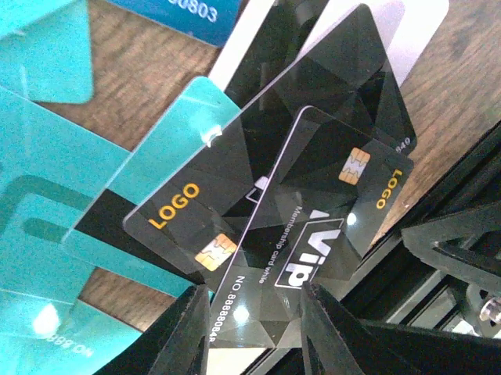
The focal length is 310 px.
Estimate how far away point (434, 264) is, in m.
0.139
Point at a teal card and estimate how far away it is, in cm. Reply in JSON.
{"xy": [45, 64], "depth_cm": 5.9}
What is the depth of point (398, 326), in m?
0.079
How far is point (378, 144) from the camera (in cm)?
10.2
